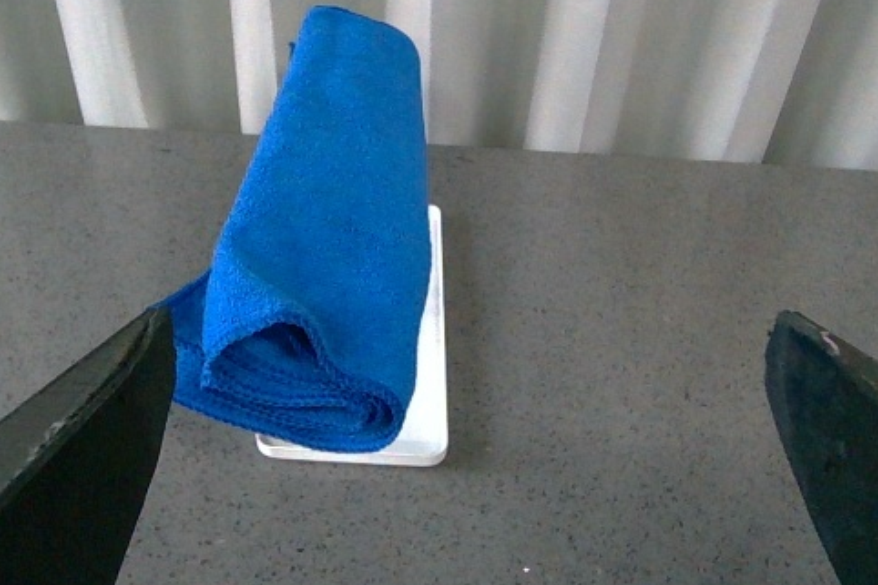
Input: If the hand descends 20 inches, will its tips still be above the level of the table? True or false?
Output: False
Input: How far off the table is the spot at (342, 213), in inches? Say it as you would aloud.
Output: Six inches
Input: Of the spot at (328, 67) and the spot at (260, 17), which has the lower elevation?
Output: The spot at (260, 17)
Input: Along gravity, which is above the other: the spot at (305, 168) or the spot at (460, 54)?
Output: The spot at (305, 168)
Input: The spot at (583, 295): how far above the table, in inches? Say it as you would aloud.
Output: Zero inches
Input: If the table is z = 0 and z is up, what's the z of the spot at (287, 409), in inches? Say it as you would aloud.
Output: Five inches
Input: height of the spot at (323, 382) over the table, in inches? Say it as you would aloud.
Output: Five inches
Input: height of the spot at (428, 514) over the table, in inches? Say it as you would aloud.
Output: Zero inches
